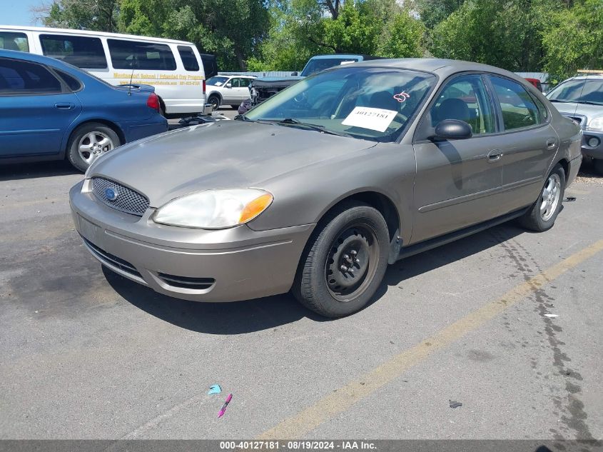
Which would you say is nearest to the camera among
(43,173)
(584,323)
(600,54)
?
(584,323)

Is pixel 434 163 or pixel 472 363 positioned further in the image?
pixel 434 163

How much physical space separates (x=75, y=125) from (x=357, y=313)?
5030 mm

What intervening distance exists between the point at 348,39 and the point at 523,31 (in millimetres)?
9537

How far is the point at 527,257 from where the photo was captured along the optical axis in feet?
16.5

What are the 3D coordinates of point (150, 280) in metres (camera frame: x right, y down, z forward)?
(-0.87, 0.32, 3.16)

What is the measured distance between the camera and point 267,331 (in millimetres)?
3414

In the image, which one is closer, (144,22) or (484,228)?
(484,228)

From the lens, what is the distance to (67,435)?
7.95ft

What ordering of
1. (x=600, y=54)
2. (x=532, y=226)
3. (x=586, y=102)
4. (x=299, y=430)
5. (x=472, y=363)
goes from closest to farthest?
(x=299, y=430) < (x=472, y=363) < (x=532, y=226) < (x=586, y=102) < (x=600, y=54)

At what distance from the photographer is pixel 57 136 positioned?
6914 millimetres

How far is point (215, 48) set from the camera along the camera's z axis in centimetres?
3694

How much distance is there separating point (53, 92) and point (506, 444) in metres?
6.59

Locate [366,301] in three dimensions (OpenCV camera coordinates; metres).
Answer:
(0.45, 0.52, 3.74)

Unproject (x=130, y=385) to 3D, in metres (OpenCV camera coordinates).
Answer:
(-0.88, 0.82, 2.79)

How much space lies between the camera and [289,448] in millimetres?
2434

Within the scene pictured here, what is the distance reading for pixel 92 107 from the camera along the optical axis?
7.12m

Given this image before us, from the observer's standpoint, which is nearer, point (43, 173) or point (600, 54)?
point (43, 173)

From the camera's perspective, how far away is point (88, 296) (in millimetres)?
3717

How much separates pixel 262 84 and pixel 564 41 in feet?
57.0

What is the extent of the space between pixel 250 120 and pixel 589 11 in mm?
23299

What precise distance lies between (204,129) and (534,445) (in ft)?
10.2

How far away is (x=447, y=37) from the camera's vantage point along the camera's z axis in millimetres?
31875
